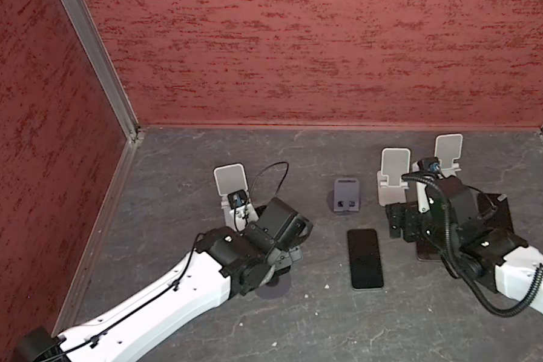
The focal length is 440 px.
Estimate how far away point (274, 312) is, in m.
0.902
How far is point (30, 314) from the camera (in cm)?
85.1
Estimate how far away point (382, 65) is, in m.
1.094
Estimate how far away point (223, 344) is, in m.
0.864
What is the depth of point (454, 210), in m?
0.635
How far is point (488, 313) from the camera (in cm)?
56.2
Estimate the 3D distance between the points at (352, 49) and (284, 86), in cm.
20.9
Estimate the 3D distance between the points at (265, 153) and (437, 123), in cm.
50.1
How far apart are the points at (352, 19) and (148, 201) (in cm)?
65.3
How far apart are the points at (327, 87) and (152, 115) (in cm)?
50.5
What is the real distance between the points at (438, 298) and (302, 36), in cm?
66.2
